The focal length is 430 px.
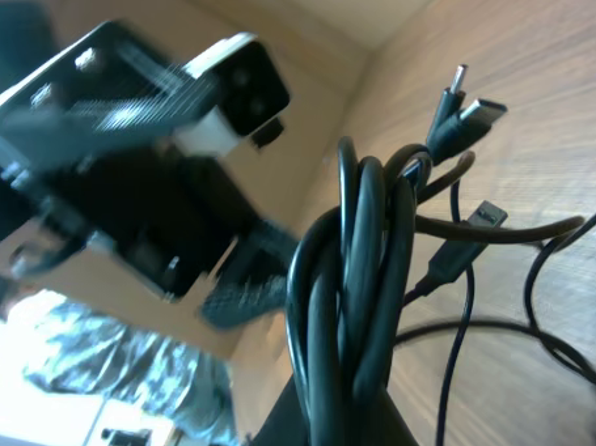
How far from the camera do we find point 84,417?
8.118ft

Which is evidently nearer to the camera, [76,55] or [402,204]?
[402,204]

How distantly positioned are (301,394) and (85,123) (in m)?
0.111

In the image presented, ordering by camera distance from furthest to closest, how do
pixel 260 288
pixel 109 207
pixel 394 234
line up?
1. pixel 260 288
2. pixel 109 207
3. pixel 394 234

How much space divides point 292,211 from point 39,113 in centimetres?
82.9

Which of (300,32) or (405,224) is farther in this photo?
(300,32)

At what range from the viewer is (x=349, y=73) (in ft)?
3.151

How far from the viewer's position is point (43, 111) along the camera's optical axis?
0.472 feet

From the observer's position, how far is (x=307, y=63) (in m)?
0.947

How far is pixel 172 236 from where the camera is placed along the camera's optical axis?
217mm

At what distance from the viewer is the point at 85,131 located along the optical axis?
0.459 ft

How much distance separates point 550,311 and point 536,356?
27 millimetres

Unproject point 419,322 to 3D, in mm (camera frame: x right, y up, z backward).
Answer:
(103, -84, -348)

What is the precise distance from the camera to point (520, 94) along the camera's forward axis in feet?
1.140

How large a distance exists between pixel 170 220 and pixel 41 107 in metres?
0.081

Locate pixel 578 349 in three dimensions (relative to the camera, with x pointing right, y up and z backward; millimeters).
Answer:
(145, -66, -205)

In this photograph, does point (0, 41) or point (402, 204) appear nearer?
point (402, 204)

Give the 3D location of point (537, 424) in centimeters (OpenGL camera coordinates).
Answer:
(12.6, -10.6, -21.0)

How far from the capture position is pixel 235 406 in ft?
2.539

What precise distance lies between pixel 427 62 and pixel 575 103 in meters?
0.348

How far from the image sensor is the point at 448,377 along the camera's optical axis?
0.287 m

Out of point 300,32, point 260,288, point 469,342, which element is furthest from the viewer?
point 300,32
